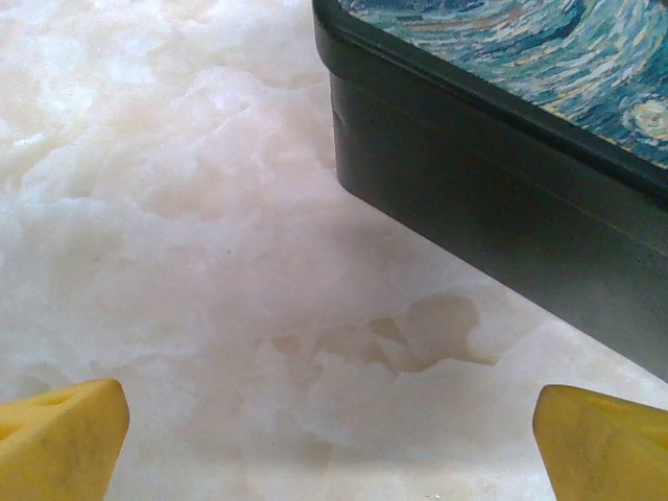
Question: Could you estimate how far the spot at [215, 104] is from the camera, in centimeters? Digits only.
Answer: 18

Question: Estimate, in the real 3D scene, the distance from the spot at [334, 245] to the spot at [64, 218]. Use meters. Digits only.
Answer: 0.11

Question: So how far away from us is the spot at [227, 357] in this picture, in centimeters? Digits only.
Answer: 15

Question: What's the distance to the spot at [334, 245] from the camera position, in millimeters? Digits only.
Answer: 161

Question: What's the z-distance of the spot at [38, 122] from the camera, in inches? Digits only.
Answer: 7

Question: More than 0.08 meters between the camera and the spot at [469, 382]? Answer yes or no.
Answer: yes

